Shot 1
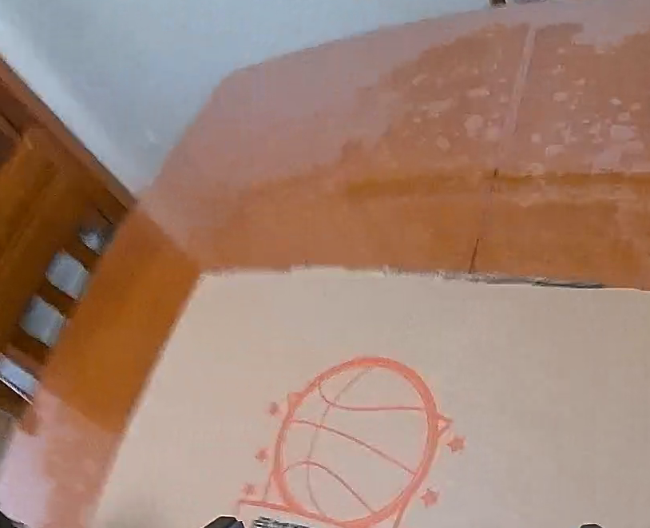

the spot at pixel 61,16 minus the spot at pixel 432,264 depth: 117 cm
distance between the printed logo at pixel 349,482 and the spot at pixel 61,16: 182 cm
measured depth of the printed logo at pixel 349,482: 22 cm
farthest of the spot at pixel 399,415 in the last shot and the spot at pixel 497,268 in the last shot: the spot at pixel 497,268 in the last shot
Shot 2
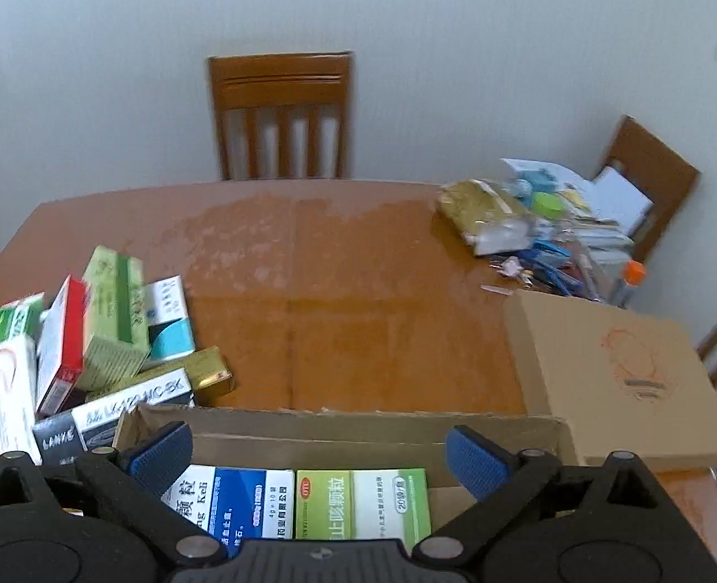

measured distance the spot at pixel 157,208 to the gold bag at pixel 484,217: 46 cm
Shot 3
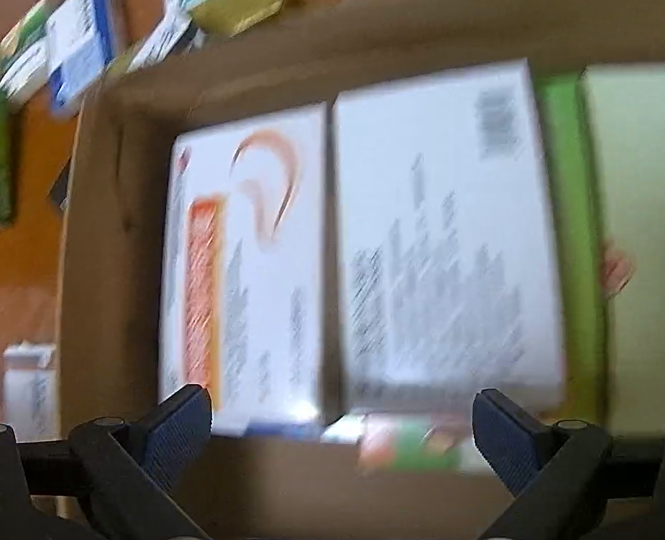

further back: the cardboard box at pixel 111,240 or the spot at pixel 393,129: the cardboard box at pixel 111,240
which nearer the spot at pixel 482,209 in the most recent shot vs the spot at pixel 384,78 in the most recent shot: the spot at pixel 482,209 in the most recent shot
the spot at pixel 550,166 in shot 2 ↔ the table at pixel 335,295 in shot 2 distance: 89 cm
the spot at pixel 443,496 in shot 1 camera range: 20 cm
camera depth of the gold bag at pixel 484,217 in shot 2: 51 cm
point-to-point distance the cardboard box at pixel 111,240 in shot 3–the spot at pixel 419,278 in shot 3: 13 cm
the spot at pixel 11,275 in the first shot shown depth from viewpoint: 74 cm
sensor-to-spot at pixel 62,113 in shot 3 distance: 36 cm
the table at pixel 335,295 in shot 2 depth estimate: 45 cm
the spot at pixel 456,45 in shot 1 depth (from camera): 60 cm
